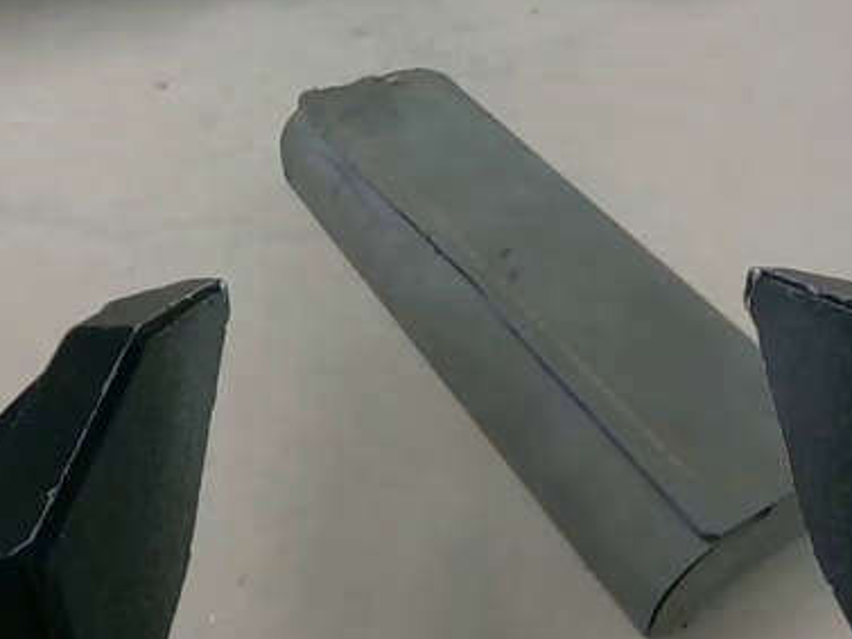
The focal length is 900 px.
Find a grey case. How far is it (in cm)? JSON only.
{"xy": [615, 391], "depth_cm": 17.2}
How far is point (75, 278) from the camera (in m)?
0.222
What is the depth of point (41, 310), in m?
0.213
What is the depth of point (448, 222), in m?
0.211
